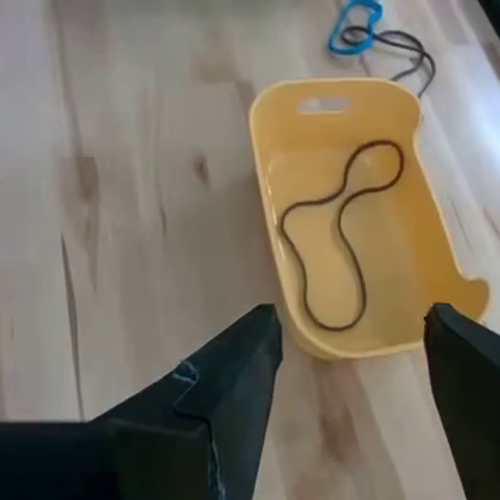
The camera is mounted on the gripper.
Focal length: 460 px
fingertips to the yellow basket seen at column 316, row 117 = 19.5 centimeters
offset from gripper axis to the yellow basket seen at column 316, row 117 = left by 1.1 centimeters and up by 3.3 centimeters
